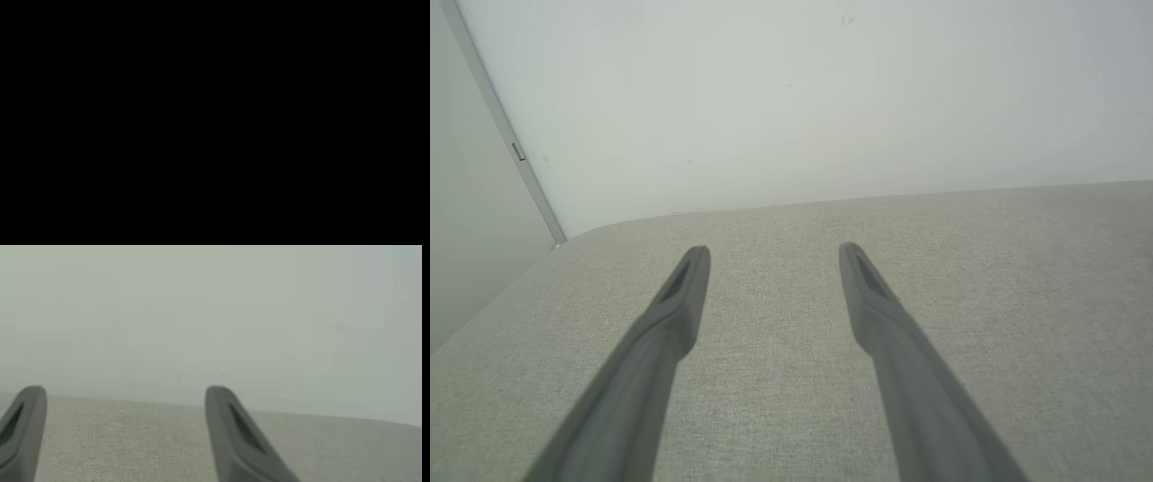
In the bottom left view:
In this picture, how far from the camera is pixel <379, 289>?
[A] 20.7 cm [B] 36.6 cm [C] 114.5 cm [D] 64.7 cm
D
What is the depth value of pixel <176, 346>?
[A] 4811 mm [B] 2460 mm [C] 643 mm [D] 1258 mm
C
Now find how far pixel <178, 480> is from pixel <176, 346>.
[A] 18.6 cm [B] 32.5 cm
B
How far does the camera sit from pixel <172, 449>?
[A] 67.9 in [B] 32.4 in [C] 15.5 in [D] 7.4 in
C
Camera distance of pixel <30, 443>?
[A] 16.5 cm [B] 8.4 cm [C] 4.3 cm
B
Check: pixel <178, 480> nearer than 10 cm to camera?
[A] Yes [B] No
B
